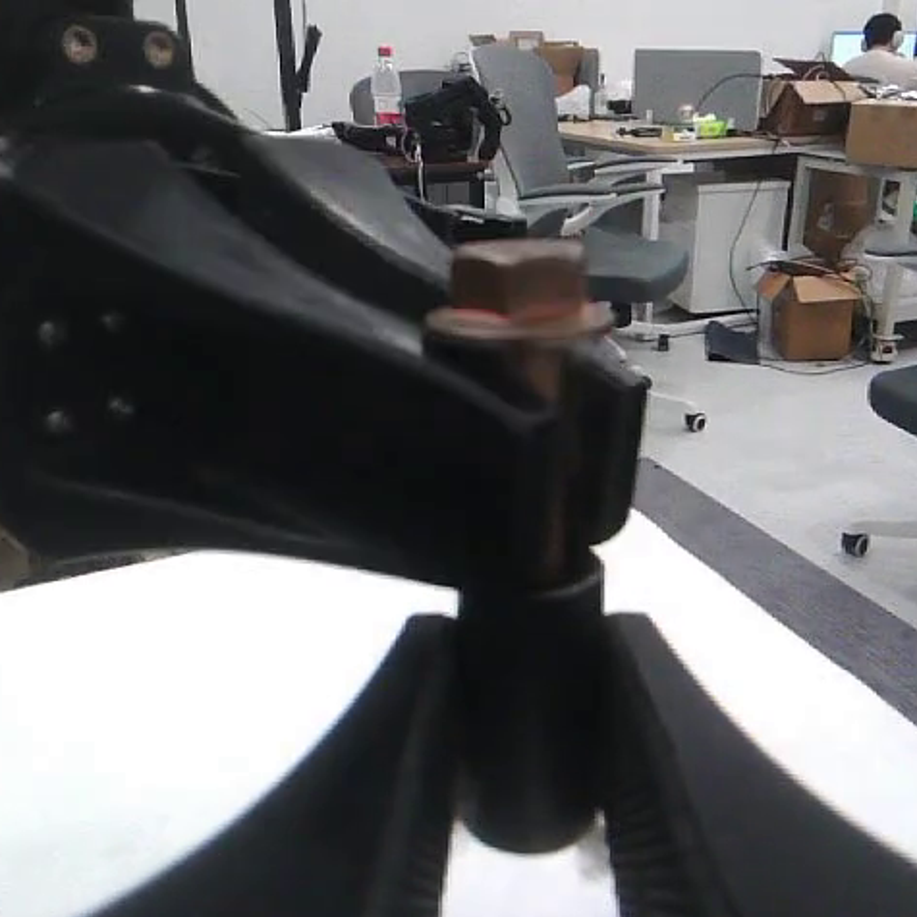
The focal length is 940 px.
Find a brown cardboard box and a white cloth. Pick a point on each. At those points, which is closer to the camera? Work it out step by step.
Brown cardboard box: at (894, 134), depth ≈ 311.2 cm
White cloth: at (881, 66), depth ≈ 368.1 cm
Comparison: 311.2 < 368.1
Answer: brown cardboard box
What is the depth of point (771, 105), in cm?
355.4
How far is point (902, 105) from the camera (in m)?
3.076
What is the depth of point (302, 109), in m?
2.003
